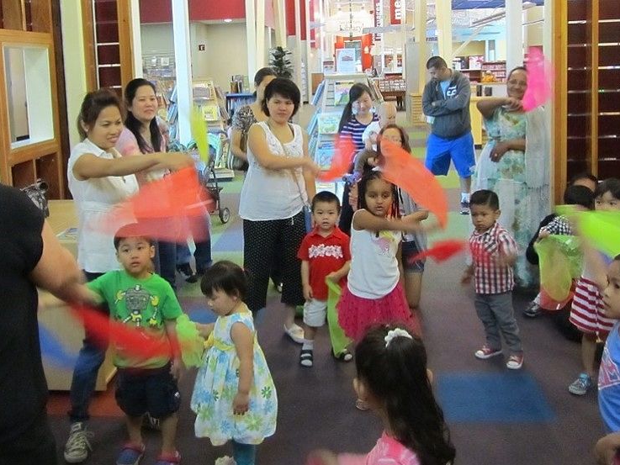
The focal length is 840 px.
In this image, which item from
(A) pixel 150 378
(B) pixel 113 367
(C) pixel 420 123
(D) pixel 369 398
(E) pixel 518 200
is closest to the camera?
(D) pixel 369 398

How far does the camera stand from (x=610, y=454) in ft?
8.18

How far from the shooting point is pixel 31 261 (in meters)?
1.70

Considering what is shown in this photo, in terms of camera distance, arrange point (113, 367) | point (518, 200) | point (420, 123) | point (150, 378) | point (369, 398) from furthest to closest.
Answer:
point (420, 123)
point (518, 200)
point (113, 367)
point (150, 378)
point (369, 398)

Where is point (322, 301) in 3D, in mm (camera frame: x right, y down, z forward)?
(70, 385, 4678)

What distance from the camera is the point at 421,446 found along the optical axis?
1981 mm

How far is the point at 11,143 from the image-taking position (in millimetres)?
5264

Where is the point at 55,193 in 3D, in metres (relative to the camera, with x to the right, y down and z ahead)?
(-1.88, -0.29, 6.07)

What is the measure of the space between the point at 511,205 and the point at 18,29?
3.53 meters

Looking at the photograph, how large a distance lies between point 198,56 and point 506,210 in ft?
53.7

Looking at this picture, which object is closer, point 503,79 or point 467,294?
point 467,294

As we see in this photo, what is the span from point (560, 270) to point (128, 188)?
8.38 feet

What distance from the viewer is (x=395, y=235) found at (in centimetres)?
429

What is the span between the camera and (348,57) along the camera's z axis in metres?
15.2

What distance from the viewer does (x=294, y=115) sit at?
4.76 meters

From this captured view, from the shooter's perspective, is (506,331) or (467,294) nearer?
(506,331)

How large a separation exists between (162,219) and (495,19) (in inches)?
877

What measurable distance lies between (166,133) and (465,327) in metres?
2.29

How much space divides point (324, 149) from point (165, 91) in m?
2.97

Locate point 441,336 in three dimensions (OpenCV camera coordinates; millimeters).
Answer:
(794, 633, 5118)

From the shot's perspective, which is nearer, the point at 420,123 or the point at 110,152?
the point at 110,152

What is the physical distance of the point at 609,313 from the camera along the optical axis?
259 centimetres

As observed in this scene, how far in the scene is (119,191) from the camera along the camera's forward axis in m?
3.43
